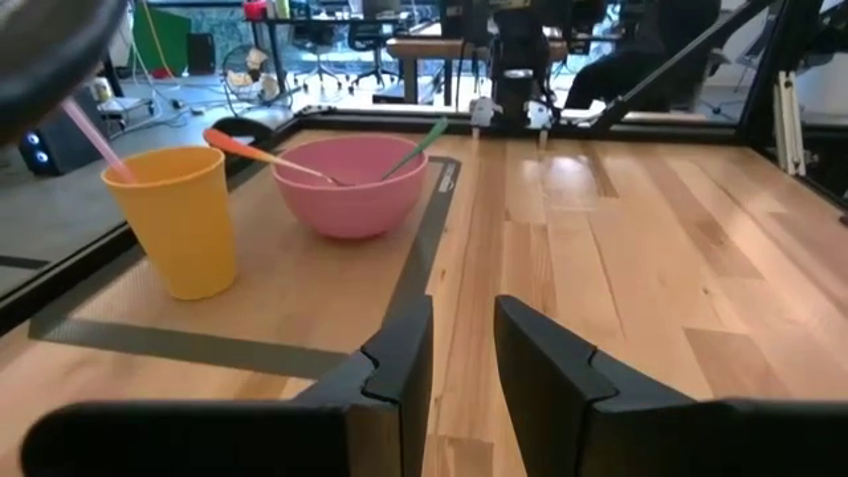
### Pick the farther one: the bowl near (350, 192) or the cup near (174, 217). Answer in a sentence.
Of the two, the bowl near (350, 192) and the cup near (174, 217), the farther is the bowl.

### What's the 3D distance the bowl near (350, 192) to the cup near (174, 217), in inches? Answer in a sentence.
The direct distance between the bowl near (350, 192) and the cup near (174, 217) works out to 5 in.

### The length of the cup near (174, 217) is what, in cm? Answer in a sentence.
The object referred to as the cup near (174, 217) is roughly 12 cm long.

